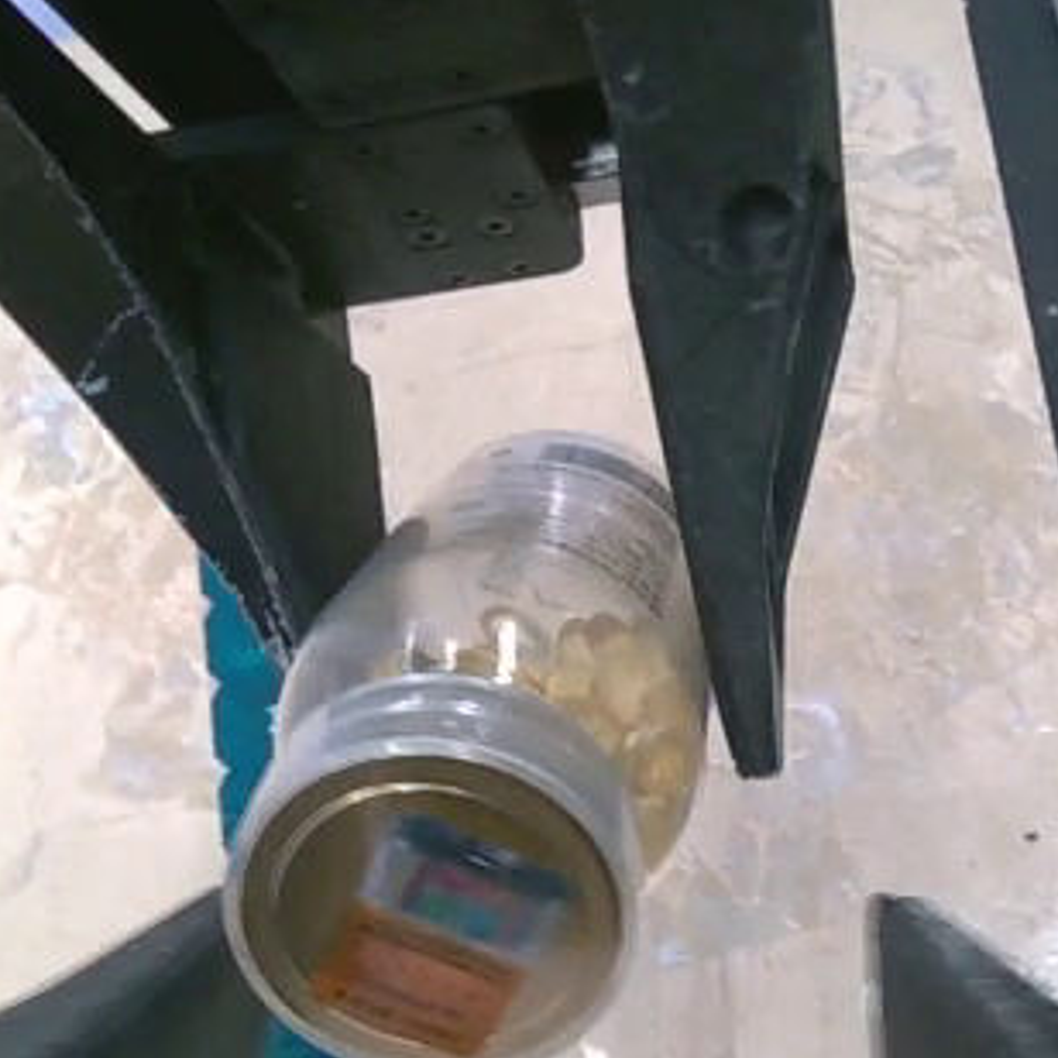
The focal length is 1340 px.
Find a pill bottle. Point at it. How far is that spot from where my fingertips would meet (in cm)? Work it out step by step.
Where the fingertips would meet: pixel (569, 936), depth ≈ 14.8 cm
Pill bottle: pixel (479, 788), depth ≈ 12.3 cm
Forward = object depth - fingertip depth = 12.3 - 14.8 = -2.5 cm
Right of the fingertips ≈ -0.7 cm
Down from the fingertips ≈ -1.8 cm
Distance = √(forward² + right² + down²) = √((-2.5)² + (-0.7)² + (-1.8)²) = 3.2 cm
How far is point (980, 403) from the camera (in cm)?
42.6
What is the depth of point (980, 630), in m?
0.384
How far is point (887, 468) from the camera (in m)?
0.417
